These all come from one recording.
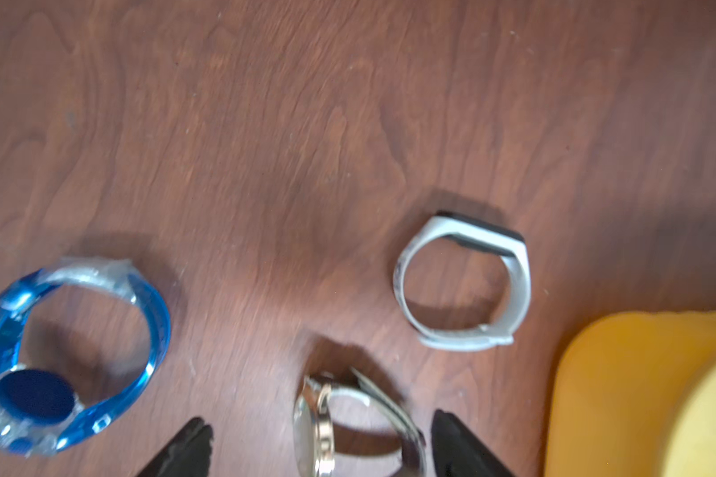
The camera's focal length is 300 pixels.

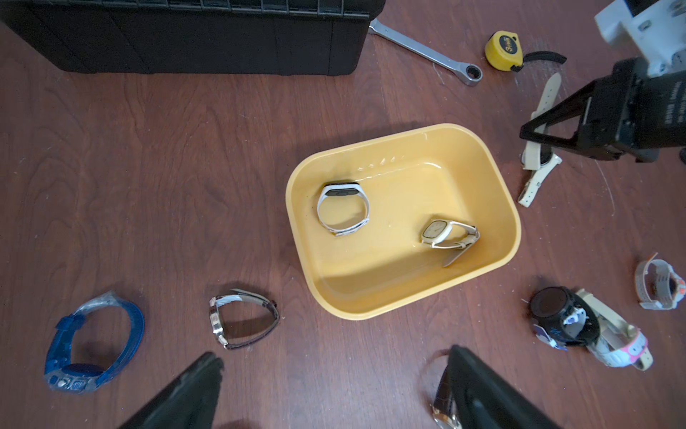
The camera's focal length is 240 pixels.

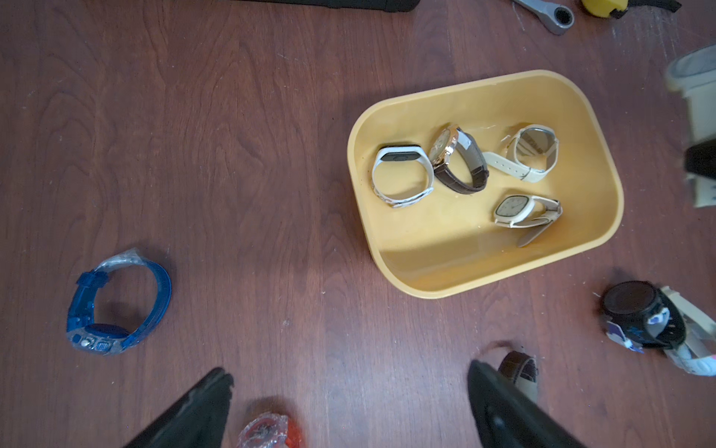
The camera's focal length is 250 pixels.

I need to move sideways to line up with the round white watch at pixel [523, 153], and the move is eight inches to the right.
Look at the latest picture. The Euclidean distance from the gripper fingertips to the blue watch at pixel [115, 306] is ten inches.
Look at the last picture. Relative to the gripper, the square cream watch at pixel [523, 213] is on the right.
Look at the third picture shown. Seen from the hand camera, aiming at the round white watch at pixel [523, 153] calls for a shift up.
